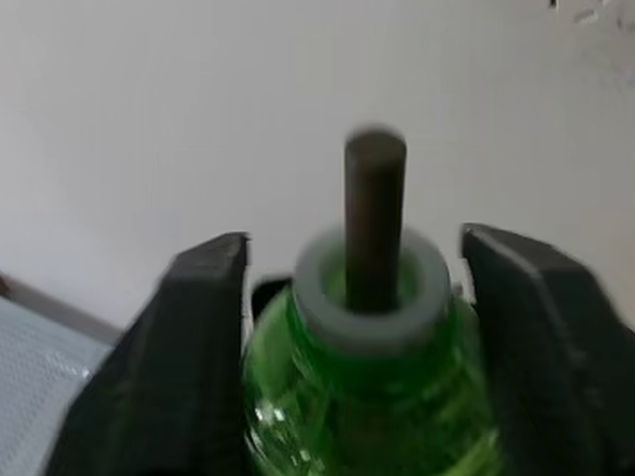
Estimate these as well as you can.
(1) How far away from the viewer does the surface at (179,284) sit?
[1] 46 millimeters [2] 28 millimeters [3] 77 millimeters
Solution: [3] 77 millimeters
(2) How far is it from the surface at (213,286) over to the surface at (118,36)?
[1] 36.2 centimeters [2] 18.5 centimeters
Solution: [1] 36.2 centimeters
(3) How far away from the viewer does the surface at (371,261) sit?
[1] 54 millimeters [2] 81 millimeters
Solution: [2] 81 millimeters
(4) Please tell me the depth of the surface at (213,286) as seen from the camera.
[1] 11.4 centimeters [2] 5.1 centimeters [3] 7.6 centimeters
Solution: [3] 7.6 centimeters
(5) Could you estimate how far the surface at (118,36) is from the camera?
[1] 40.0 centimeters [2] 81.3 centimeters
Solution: [1] 40.0 centimeters
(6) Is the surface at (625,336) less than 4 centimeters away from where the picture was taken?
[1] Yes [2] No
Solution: [2] No
